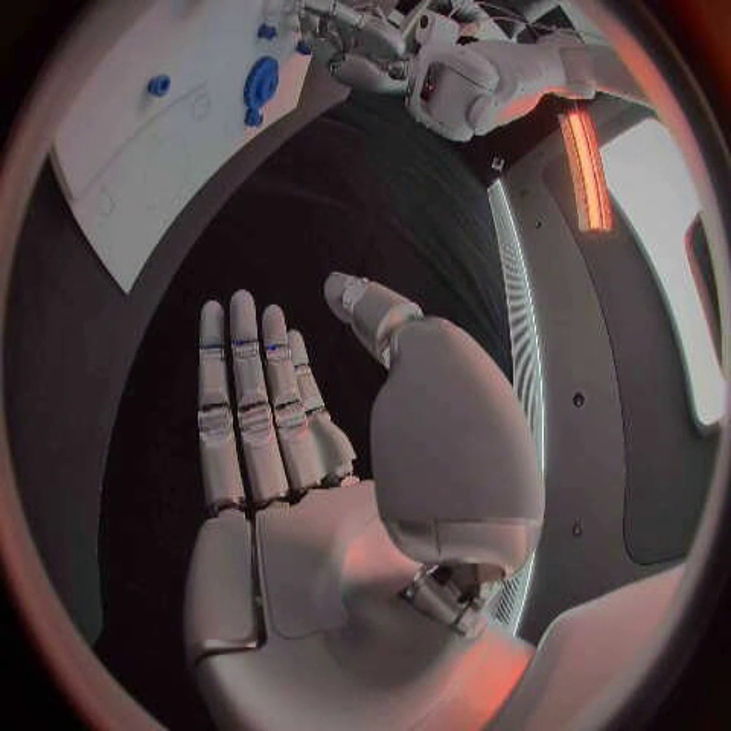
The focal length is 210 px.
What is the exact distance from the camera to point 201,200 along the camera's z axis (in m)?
0.19

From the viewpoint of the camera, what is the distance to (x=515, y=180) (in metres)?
1.79

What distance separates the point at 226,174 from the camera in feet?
0.69

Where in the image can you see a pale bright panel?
(670, 258)

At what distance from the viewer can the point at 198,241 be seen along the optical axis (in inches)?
8.95

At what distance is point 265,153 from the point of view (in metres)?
0.29
